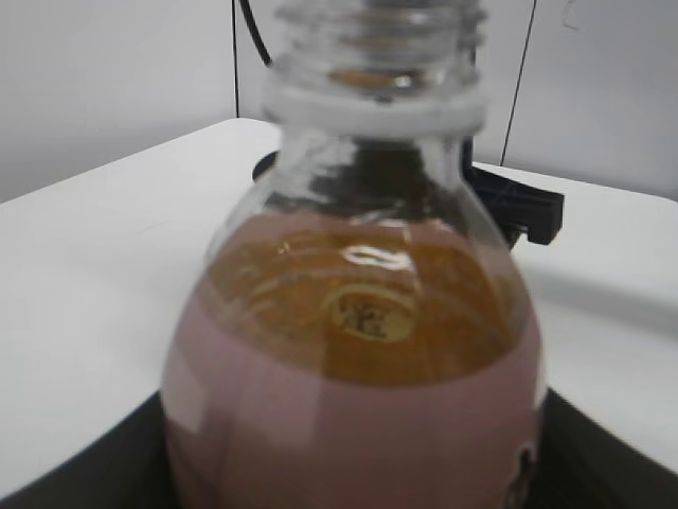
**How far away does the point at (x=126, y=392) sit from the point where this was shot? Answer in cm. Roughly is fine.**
roughly 26 cm

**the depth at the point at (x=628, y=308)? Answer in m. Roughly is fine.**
roughly 0.34 m

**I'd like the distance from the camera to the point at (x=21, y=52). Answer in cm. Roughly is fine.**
roughly 47 cm

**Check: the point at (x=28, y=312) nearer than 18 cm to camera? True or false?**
false

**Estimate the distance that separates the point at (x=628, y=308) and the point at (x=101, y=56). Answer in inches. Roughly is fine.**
roughly 21 in

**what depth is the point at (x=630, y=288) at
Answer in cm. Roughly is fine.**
roughly 36 cm

